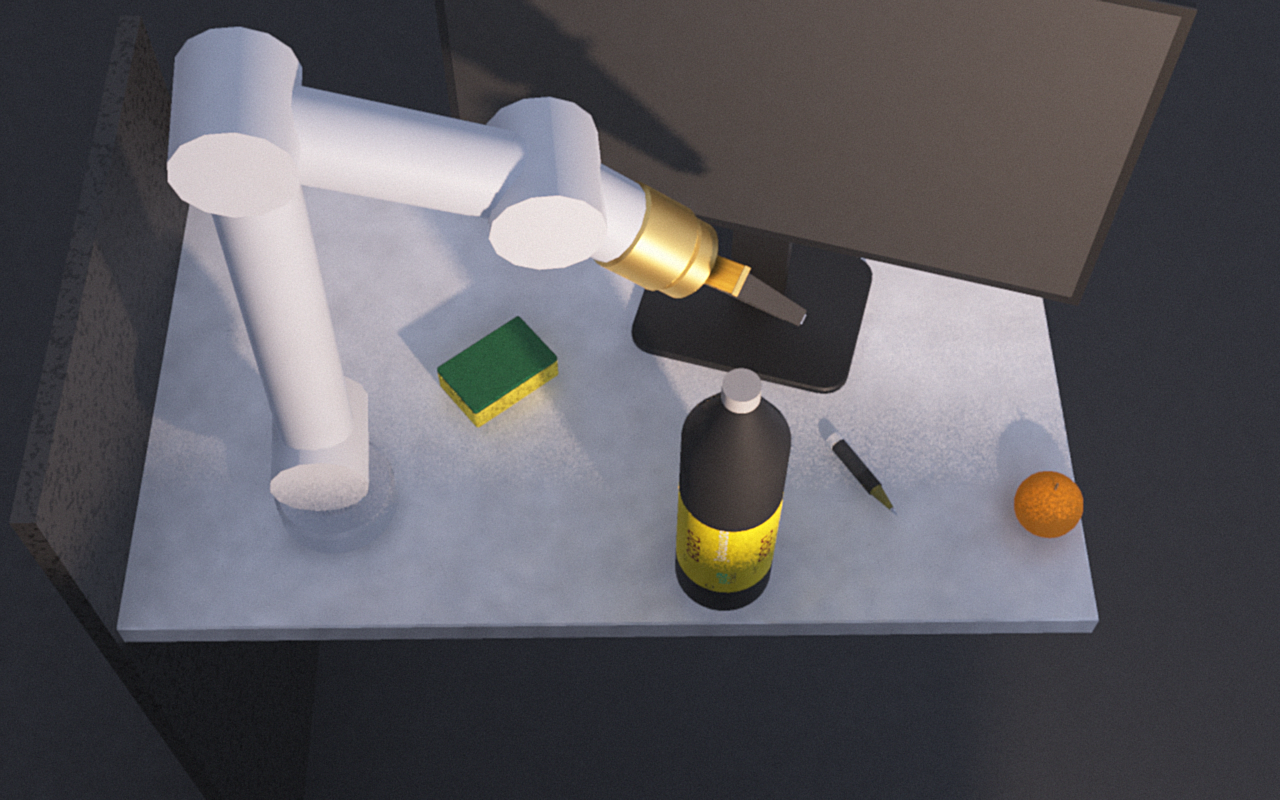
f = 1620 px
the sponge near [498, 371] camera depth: 1.55 metres
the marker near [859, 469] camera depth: 1.52 metres
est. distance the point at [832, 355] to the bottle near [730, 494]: 0.36 metres
